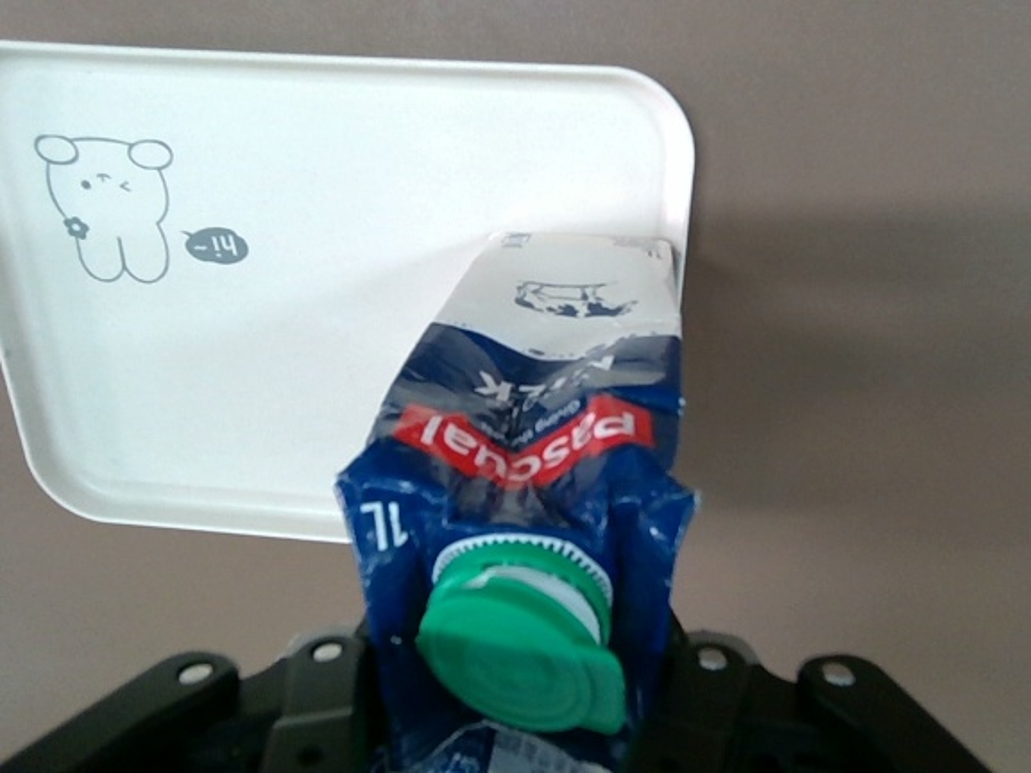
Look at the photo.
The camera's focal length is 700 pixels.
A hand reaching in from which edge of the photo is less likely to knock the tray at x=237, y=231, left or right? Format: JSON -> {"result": "right"}
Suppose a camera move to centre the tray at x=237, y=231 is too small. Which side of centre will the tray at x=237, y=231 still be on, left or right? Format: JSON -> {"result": "left"}
